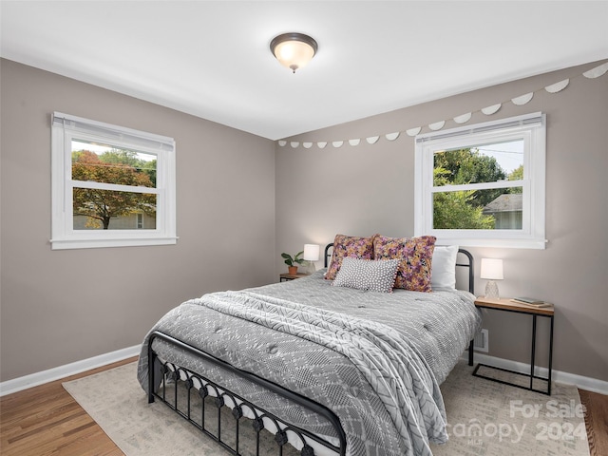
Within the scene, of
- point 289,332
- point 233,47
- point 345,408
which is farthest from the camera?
point 233,47

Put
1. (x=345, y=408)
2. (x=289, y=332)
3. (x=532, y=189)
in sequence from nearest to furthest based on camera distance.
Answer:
(x=345, y=408) < (x=289, y=332) < (x=532, y=189)

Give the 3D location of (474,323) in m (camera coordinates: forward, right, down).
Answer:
(2.65, 1.35, 0.76)

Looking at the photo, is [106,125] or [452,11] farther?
[106,125]

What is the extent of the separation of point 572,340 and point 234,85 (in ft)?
11.7

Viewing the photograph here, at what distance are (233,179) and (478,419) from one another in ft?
11.1

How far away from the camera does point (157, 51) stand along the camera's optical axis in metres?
2.44

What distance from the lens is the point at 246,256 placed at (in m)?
4.36

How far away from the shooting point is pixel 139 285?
10.8ft

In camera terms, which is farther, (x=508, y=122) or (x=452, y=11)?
(x=508, y=122)

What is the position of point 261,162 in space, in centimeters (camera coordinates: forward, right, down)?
(458, -58, -89)

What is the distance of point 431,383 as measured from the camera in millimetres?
1689

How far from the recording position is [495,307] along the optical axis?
2635 millimetres

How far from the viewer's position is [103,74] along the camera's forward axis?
9.18 ft

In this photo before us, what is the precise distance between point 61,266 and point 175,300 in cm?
112

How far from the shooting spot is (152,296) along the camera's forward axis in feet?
11.2

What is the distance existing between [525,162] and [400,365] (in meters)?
2.33

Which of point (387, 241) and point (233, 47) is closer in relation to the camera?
point (233, 47)

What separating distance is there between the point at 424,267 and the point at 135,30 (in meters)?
2.76

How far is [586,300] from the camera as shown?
8.59 feet

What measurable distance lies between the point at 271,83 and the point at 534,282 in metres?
2.85

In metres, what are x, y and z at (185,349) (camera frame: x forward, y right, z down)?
(2.00, -0.71, 0.72)

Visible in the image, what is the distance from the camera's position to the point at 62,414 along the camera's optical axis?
2250 millimetres
